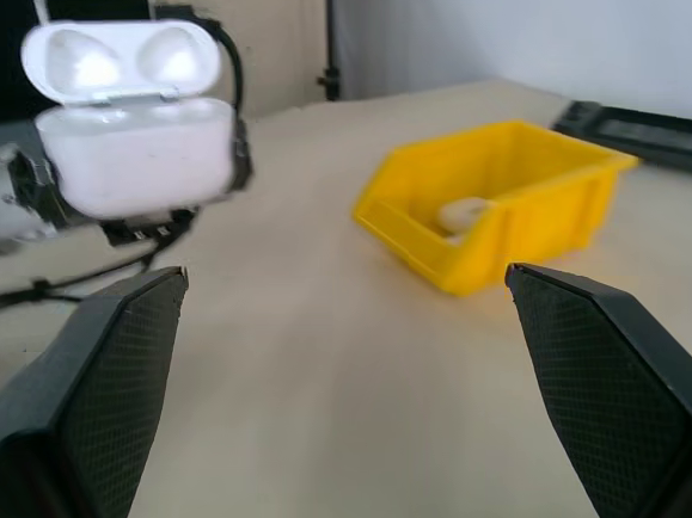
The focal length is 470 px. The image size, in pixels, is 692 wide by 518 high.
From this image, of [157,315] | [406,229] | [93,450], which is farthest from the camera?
[406,229]

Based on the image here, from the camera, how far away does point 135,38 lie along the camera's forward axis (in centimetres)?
13.2

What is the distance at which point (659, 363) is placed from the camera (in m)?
0.063

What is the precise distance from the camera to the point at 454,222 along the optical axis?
42.3 cm

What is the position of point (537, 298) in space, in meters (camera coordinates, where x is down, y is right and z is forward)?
(0.008, 0.038, 0.094)

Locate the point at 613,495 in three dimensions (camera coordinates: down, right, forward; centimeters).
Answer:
(3.5, 3.9, 7.0)

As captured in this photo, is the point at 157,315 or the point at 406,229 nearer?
the point at 157,315

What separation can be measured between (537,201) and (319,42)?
87.9cm

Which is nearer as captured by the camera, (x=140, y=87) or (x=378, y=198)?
(x=140, y=87)

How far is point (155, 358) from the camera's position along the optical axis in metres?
0.080

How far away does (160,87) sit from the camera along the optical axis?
0.447 ft

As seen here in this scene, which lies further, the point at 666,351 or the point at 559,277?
the point at 559,277

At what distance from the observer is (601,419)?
2.84 inches

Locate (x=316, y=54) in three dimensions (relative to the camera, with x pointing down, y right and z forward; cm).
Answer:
(-47.2, -6.9, 106.9)

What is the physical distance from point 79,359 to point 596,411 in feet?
0.247

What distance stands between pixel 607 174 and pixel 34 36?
1.225 ft

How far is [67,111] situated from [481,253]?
0.908 feet

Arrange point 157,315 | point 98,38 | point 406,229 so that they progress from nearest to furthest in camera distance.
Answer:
point 157,315, point 98,38, point 406,229

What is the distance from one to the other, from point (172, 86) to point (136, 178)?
30mm

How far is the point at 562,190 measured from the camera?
0.341m

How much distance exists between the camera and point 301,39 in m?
1.037

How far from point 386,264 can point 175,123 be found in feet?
1.056

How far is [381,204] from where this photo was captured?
385mm
